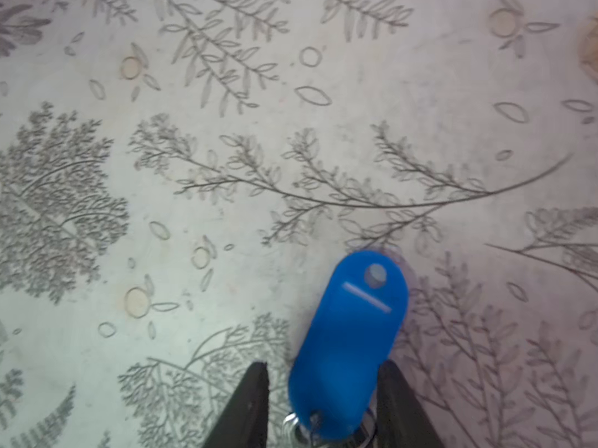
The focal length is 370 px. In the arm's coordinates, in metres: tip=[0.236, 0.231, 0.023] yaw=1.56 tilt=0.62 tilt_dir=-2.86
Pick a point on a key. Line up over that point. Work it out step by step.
Key: pixel (350, 327)
Where the gripper would land: (323, 375)
Offset right in the picture ≈ 0.008 m
Offset up in the picture ≈ 0.012 m
Picture right, in the arm's axes = (cos(yaw), sin(yaw)) = (cos(1.56), sin(1.56)) = (0.011, 1.000)
Picture up, in the arm's axes = (-sin(yaw), cos(yaw)) = (-1.000, 0.011)
Move = offset right * picture right + offset up * picture up = 0.008 * (0.011, 1.000) + 0.012 * (-1.000, 0.011) = (-0.012, 0.008) m
Target = tip + move = (0.236, 0.231) + (-0.012, 0.008) = (0.224, 0.239) m
Length of the move = sqrt((-0.012)^2 + 0.008^2) = 0.014 m
Lined up to begin with (within 0.02 m)? 0.014 < 0.02, so yes
